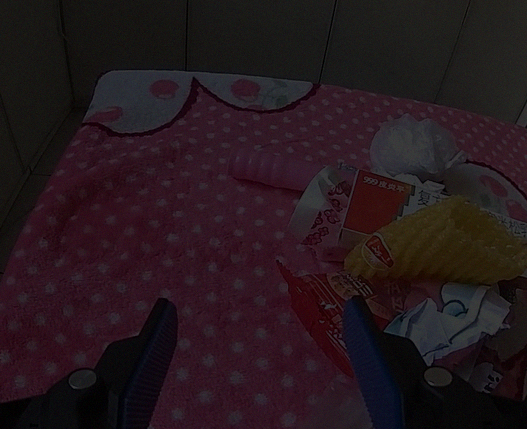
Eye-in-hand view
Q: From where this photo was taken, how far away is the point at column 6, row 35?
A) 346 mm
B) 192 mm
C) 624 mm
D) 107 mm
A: C) 624 mm
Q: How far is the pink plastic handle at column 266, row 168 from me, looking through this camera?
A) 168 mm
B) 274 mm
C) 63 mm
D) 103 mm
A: B) 274 mm
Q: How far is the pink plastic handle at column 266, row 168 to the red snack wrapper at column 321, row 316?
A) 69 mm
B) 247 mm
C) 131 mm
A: C) 131 mm
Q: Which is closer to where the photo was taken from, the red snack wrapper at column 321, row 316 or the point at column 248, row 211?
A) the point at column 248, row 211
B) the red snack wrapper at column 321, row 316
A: B) the red snack wrapper at column 321, row 316
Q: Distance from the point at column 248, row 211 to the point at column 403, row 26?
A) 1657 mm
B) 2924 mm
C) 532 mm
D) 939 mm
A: D) 939 mm
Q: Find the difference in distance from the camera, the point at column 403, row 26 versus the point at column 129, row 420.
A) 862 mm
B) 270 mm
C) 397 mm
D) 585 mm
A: A) 862 mm
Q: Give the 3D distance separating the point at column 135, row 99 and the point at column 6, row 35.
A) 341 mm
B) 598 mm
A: B) 598 mm
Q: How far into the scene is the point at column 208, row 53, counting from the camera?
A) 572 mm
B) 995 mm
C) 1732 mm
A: B) 995 mm
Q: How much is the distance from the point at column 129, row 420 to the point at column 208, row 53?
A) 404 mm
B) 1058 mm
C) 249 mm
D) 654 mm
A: B) 1058 mm
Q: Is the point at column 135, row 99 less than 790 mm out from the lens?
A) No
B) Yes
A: B) Yes
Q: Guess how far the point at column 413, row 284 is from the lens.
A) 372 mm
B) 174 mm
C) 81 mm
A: B) 174 mm
